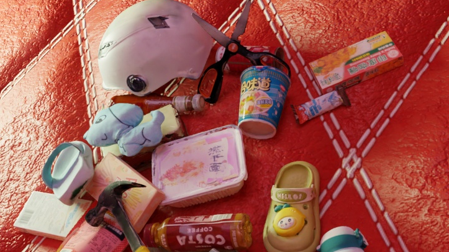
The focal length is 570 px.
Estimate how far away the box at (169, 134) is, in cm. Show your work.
Opposite edges: (102, 157), (172, 105)
Actual size ≈ 16.8 cm
Size in the image = √((172 - 102)² + (157 - 105)²) = 87 px
Depth = focal length · actual size / size in the image = 570 · 16.8 / 87 = 110.1 cm
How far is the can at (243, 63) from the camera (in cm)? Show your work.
Opposite edges: (214, 59), (285, 58)
Actual size ≈ 14.3 cm
Size in the image = √((285 - 214)² + (59 - 58)²) = 71 px
Depth = focal length · actual size / size in the image = 570 · 14.3 / 71 = 114.8 cm
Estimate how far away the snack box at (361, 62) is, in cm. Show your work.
Opposite edges: (316, 80), (397, 46)
Actual size ≈ 16.4 cm
Size in the image = √((397 - 316)² + (80 - 46)²) = 88 px
Depth = focal length · actual size / size in the image = 570 · 16.4 / 88 = 106.2 cm
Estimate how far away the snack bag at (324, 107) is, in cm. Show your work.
Opposite edges: (294, 115), (347, 95)
Actual size ≈ 10.3 cm
Size in the image = √((347 - 294)² + (115 - 95)²) = 57 px
Depth = focal length · actual size / size in the image = 570 · 10.3 / 57 = 103.0 cm
